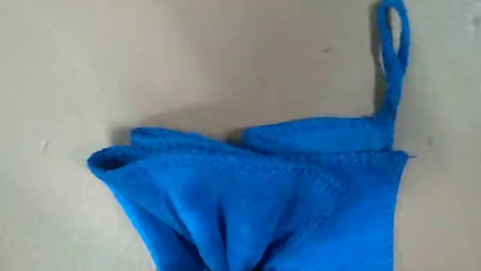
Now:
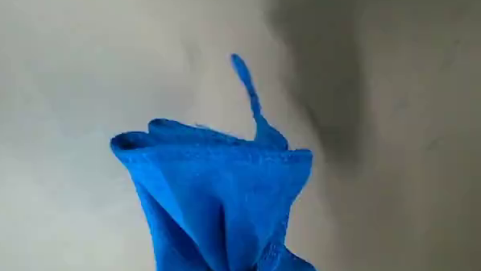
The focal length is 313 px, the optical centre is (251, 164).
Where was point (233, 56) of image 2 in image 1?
out of view
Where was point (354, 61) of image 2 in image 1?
out of view
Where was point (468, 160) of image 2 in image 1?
out of view
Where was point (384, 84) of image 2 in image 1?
out of view
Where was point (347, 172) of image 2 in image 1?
out of view
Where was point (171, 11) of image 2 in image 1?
out of view
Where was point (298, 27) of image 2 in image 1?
out of view
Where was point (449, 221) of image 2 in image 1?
out of view
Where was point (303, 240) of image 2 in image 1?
out of view
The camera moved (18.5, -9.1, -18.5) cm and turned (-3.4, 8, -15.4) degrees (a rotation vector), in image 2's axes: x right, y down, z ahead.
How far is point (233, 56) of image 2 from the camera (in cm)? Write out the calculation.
Same point in image 1: out of view, so can't triangulate
Depth ~ 26.1 cm
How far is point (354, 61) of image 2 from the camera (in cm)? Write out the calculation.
Same point in image 1: out of view, so can't triangulate
Depth ~ 26.6 cm
